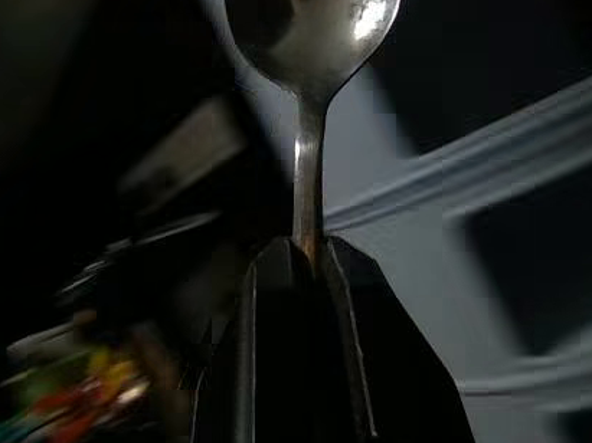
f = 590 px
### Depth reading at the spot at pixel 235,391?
6.9 centimeters

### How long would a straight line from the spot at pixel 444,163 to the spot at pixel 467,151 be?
1.1 centimeters

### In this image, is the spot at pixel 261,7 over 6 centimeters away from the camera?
yes

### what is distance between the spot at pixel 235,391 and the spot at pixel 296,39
7.3 centimeters

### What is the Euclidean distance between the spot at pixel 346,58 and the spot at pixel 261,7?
2.0 centimeters

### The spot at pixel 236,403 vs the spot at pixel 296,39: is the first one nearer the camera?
yes

